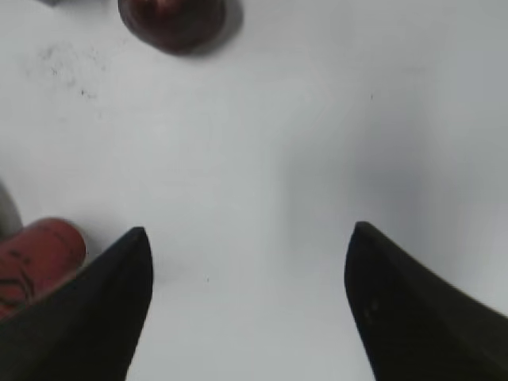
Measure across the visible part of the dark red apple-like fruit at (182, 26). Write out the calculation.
Real size ≈ 6.3 cm
Endpoints: (127, 26), (221, 26)
Size in pixels = 221 - 127 = 94 px
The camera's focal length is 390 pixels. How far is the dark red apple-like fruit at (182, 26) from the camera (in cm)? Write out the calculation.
Depth = focal length * real size / size in pixels = 390 * 6.3 / 94 = 26.1 cm
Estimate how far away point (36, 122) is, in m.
0.312
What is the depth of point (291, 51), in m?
0.307
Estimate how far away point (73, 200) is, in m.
0.324
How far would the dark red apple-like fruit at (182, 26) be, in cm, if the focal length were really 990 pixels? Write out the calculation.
Depth = focal length * real size / size in pixels = 990 * 6.3 / 94 = 66.4 cm
